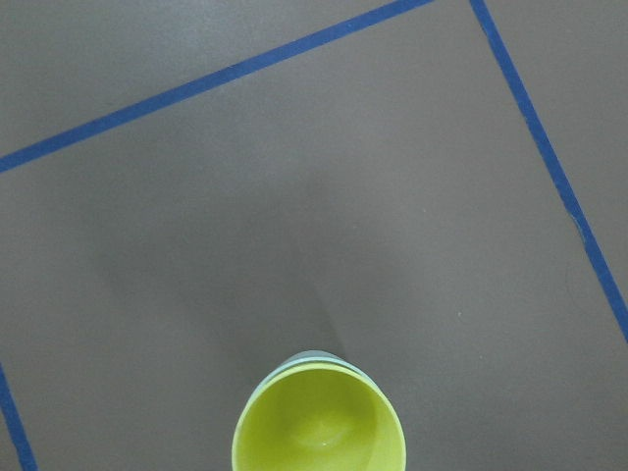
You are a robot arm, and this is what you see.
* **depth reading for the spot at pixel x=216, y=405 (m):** 0.302
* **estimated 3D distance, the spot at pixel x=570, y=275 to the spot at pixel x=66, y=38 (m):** 0.394
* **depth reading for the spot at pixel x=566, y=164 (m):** 0.321
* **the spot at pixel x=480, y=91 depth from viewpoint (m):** 0.325
